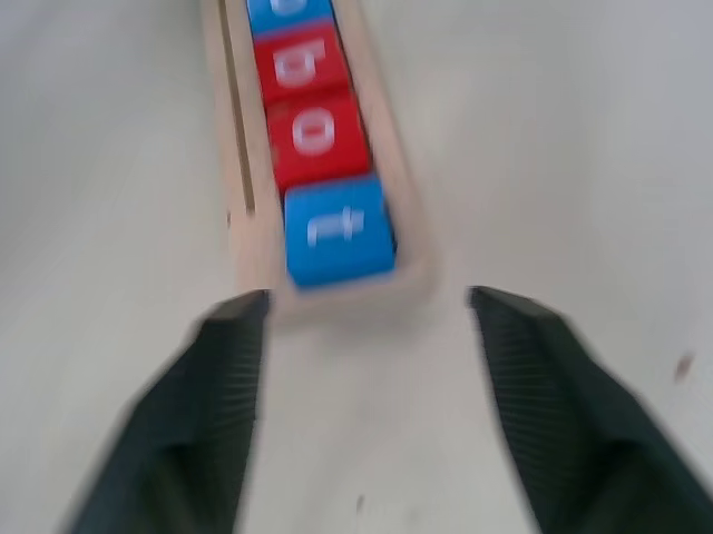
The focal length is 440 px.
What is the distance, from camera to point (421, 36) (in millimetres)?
170

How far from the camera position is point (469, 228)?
0.464ft

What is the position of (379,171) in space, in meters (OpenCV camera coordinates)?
(0.009, -0.030, 0.140)

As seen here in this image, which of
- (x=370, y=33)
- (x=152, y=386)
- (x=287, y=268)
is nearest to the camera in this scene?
(x=152, y=386)

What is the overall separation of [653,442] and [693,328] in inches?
3.39

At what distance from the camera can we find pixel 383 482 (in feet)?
0.41

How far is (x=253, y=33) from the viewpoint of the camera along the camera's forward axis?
0.15 metres

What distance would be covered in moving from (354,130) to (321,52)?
0.109ft

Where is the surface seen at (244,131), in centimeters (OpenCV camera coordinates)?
(-3.6, -4.6, 15.0)

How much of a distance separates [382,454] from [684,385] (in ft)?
0.28

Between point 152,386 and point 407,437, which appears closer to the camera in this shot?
point 152,386

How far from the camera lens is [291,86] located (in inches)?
5.67

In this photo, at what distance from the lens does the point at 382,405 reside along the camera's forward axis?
0.13m

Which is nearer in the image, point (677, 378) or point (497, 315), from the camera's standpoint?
point (497, 315)

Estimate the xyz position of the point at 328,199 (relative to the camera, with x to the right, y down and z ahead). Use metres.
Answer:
(-0.006, -0.019, 0.126)

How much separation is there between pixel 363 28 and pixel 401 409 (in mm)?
137

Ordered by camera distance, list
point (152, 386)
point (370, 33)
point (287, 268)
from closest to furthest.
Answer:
point (152, 386)
point (287, 268)
point (370, 33)

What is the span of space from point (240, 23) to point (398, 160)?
3.30 inches

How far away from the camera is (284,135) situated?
0.14m

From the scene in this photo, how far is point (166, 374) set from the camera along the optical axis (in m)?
0.07

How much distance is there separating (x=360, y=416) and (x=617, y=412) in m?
0.08

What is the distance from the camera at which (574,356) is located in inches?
2.74

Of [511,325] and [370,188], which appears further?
[370,188]
